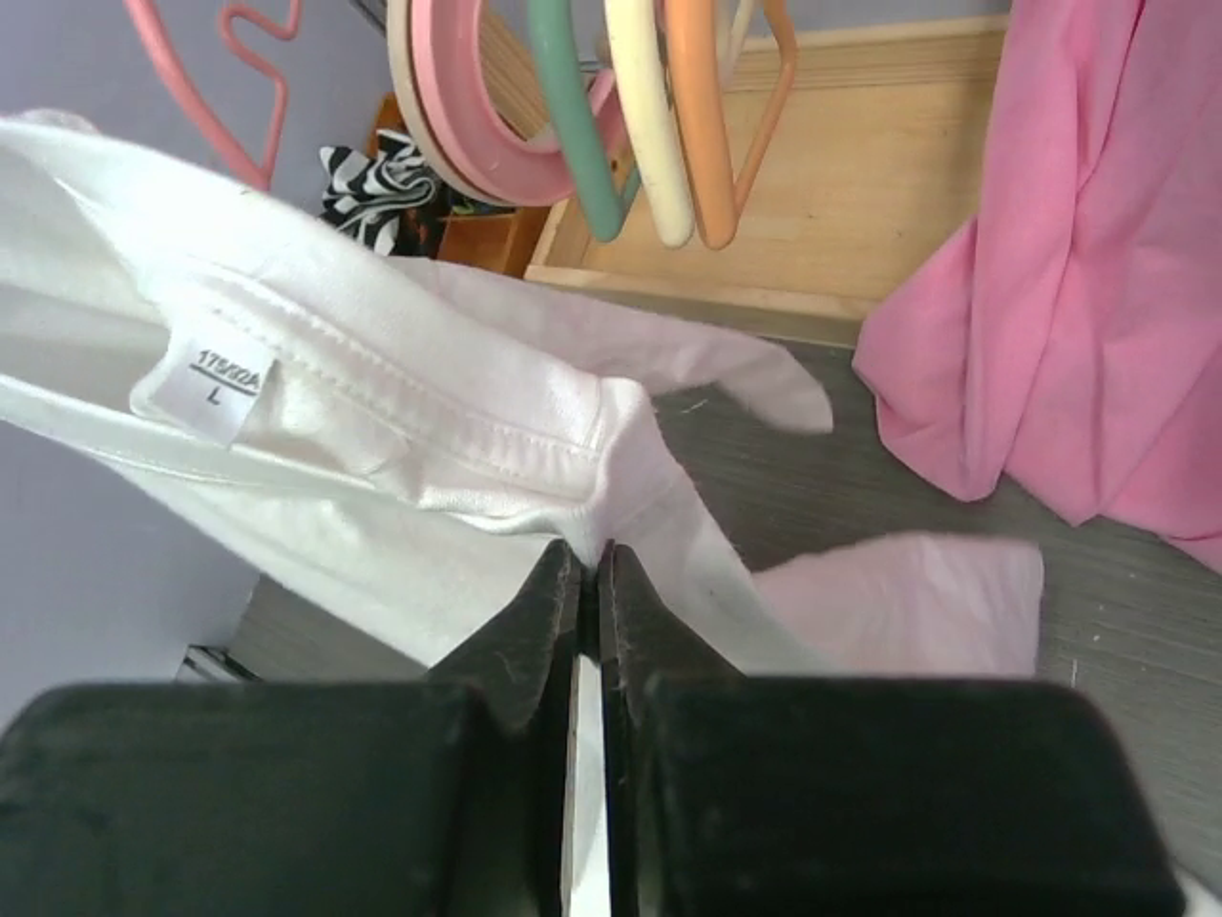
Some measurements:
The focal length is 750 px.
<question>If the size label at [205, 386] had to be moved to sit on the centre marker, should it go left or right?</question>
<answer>Right</answer>
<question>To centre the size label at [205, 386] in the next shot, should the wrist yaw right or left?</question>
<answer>Left</answer>
